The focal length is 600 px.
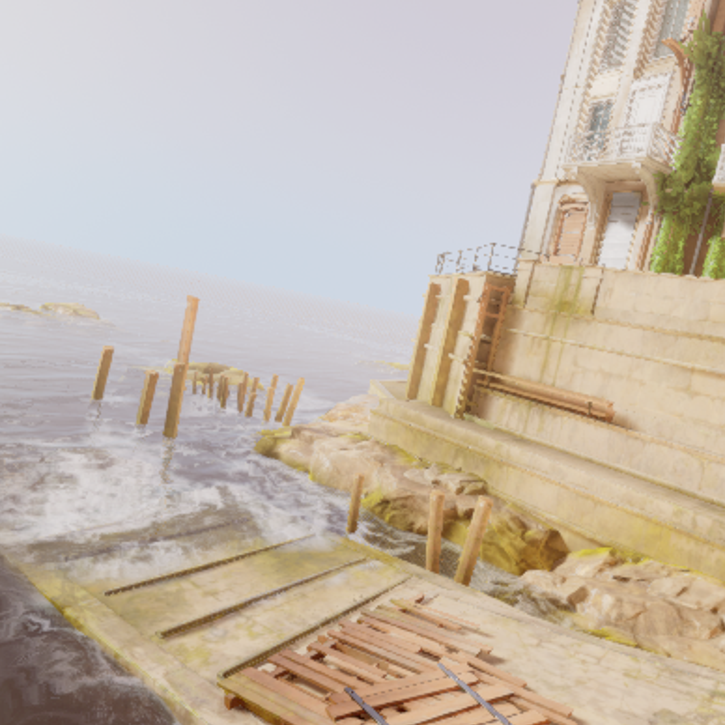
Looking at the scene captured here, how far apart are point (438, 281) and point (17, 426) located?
17.9 meters

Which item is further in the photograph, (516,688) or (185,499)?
(185,499)

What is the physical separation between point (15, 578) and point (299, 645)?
567 centimetres

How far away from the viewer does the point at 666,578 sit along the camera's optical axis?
13.2 m

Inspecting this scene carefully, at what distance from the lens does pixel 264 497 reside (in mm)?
20111

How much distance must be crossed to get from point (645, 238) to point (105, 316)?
5933 cm

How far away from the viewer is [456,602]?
41.1 ft

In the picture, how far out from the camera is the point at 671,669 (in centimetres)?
1021

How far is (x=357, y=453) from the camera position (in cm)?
1951

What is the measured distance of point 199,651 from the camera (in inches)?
382

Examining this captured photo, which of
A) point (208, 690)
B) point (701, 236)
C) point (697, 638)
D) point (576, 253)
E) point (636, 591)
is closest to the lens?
point (208, 690)

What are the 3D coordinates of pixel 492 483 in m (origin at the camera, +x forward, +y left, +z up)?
(17.70, -3.86, -3.60)

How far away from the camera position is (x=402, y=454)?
64.8 ft

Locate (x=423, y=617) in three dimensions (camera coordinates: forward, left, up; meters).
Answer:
(11.74, -1.20, -5.05)

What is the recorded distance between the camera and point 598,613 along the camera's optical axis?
12994 millimetres

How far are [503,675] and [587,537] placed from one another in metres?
6.98

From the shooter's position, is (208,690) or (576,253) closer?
(208,690)

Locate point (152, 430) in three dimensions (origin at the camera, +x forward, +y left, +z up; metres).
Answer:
(25.48, 8.96, -2.94)

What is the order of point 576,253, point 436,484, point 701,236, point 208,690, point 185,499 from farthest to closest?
point 576,253, point 701,236, point 436,484, point 185,499, point 208,690

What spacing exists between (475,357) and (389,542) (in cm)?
691

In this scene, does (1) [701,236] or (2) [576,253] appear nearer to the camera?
(1) [701,236]

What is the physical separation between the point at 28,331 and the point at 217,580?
4056cm

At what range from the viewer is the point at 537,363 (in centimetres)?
1930
